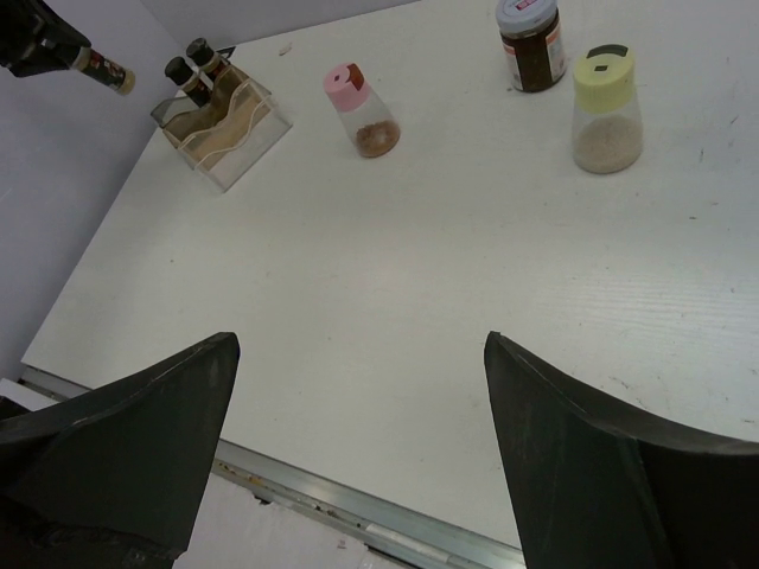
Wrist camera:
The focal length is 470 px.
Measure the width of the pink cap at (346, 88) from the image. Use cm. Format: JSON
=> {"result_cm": 4.5}
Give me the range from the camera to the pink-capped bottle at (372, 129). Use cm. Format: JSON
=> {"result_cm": 57.5}
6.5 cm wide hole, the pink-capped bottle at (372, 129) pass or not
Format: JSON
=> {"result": true}
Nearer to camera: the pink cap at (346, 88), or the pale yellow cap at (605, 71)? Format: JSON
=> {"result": "pale yellow cap"}
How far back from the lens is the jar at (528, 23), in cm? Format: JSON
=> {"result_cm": 46.7}
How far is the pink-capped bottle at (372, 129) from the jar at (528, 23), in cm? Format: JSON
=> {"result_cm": 20.6}
